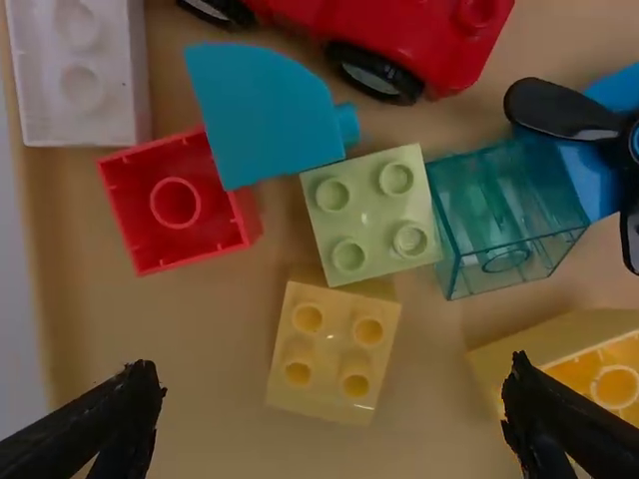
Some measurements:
Query: To put a marker next to the light green block located at <371, 215> on the side nearest the orange-yellow block located at <589, 363>, should it go on the left or right of the light green block located at <371, 215> in the photo?
Result: right
Query: If a push sent the light green block located at <371, 215> sliding toward the orange-yellow block located at <589, 363>, which direction would it head from the camera's viewpoint, right or left?
Result: right
